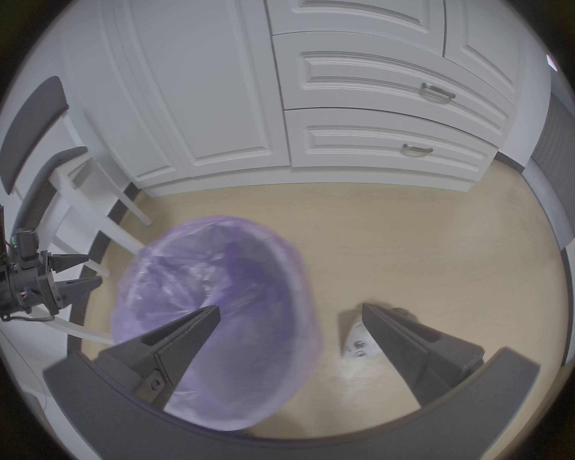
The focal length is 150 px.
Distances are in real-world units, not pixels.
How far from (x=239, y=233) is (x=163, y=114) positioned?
50.6 cm

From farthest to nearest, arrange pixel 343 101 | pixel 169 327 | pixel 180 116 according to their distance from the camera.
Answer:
pixel 180 116, pixel 343 101, pixel 169 327

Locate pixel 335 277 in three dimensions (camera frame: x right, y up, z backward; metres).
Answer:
(0.117, -0.116, -0.362)

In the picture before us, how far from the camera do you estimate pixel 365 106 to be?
294mm

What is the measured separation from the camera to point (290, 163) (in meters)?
0.483

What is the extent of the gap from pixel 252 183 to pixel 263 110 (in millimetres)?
277

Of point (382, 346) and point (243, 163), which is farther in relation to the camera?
point (243, 163)

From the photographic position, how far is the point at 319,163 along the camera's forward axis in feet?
1.518

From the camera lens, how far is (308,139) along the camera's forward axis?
1.310ft

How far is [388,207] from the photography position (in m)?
0.452

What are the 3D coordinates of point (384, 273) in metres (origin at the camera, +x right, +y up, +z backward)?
(0.244, -0.109, -0.345)

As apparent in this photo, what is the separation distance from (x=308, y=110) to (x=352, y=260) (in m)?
0.398

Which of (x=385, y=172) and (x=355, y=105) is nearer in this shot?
(x=355, y=105)

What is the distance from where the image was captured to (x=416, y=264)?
33.9 centimetres

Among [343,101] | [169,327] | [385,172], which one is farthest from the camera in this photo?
[385,172]

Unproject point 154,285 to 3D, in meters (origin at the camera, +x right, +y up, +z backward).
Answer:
(-0.185, -0.076, -0.166)

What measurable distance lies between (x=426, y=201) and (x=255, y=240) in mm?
626

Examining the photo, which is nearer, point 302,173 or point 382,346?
point 382,346

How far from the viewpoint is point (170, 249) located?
0.182 m

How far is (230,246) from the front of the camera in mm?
178

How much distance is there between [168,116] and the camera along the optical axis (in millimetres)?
328

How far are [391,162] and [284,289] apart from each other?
0.515m

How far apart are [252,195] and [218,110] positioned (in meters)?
0.303
